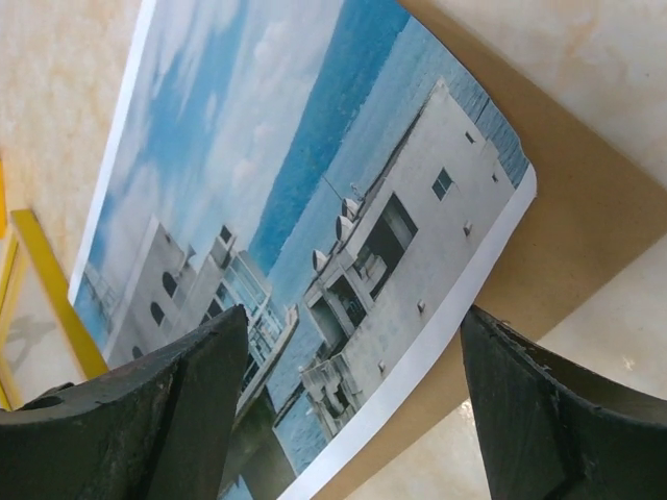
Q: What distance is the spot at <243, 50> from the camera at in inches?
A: About 9.8 inches.
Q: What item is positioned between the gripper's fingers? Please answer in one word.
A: Photograph
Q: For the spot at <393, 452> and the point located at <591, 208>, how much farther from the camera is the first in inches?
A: About 3.0 inches.
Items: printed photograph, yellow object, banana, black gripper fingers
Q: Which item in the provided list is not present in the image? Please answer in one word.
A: Banana
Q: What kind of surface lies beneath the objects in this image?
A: A beige, marble-patterned surface
